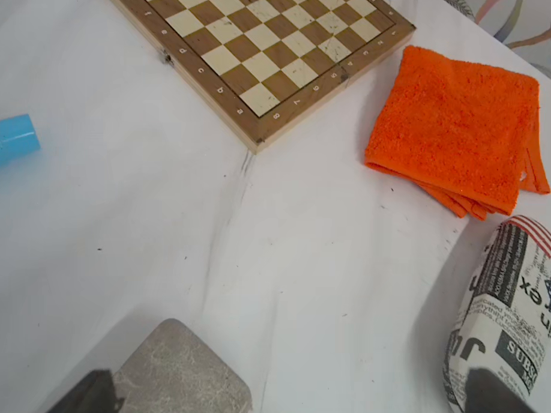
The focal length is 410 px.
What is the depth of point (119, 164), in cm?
30.2
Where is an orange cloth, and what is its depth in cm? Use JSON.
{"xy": [454, 138], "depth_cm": 35.0}
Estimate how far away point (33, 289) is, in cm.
24.9
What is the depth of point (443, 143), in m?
0.348
